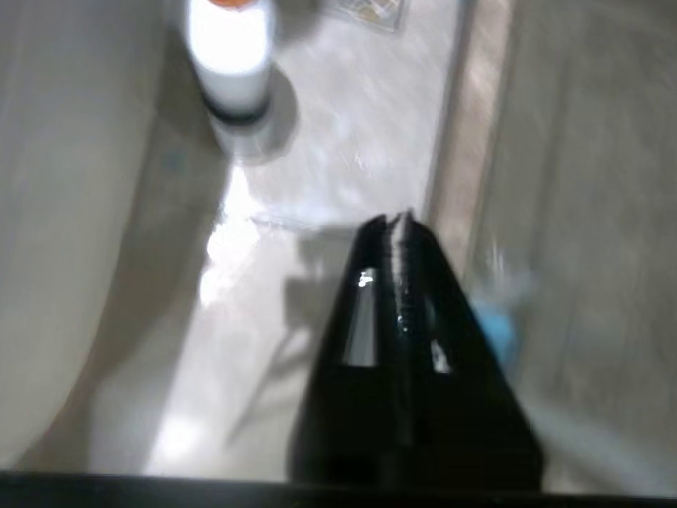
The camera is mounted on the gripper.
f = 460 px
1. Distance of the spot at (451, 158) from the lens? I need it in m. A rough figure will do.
around 0.50 m
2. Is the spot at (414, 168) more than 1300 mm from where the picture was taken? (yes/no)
no
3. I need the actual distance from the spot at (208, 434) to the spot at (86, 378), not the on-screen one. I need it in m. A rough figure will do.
around 0.13 m
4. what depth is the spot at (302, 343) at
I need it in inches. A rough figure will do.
around 20 in
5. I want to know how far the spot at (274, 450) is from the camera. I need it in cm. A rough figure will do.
around 49 cm
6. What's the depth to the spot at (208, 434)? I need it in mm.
around 481 mm
